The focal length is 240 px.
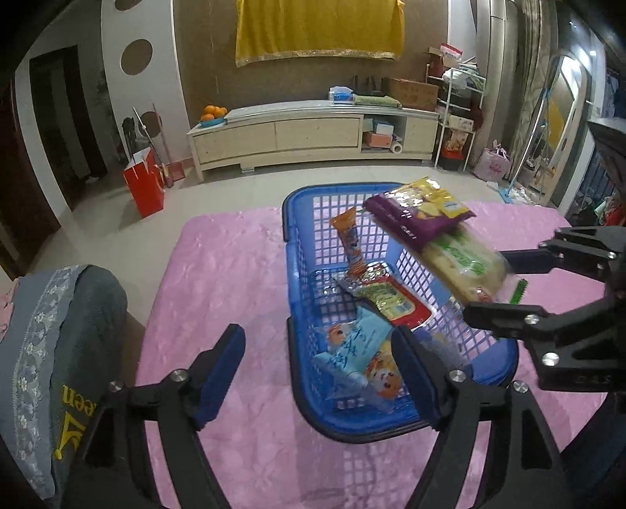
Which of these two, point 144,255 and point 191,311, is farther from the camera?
point 144,255

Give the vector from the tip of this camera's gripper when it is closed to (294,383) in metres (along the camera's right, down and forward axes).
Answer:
(-0.013, 0.041, 0.007)

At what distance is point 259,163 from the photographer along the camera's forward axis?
1.490 m

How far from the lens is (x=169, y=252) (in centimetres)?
104.9

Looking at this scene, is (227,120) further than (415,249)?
Yes

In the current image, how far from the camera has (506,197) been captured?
1.357 meters

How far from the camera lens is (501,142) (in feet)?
4.516

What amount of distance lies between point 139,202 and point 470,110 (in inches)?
93.05

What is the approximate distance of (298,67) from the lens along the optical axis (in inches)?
51.08

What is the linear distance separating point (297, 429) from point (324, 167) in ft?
5.131

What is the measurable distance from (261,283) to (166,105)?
1.868 m

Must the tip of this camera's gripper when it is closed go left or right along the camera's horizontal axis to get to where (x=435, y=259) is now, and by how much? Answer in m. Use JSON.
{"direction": "right", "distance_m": 0.075}

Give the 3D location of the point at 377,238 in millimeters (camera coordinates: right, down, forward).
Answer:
(90, -35, 344)

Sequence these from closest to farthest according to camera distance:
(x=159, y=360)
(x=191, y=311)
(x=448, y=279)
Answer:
(x=448, y=279)
(x=159, y=360)
(x=191, y=311)

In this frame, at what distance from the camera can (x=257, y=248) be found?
40.0 cm

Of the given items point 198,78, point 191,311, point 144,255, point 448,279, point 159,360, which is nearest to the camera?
point 448,279

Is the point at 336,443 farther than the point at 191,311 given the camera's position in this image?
No

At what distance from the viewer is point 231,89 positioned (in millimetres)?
1347

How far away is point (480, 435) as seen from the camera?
17.9 cm

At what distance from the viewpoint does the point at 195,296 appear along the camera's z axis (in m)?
0.332

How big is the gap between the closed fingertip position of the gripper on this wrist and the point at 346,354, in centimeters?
8.3

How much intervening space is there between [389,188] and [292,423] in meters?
0.306

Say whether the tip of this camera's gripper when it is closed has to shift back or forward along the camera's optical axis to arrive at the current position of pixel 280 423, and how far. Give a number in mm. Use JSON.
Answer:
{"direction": "forward", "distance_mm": 86}

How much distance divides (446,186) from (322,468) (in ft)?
5.553

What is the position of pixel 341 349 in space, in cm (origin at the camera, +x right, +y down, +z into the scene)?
(2.2, 7.5, 19.9)

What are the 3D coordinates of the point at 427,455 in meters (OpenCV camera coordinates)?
(0.121, 0.211, 0.178)

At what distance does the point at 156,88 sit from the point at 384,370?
6.897 feet
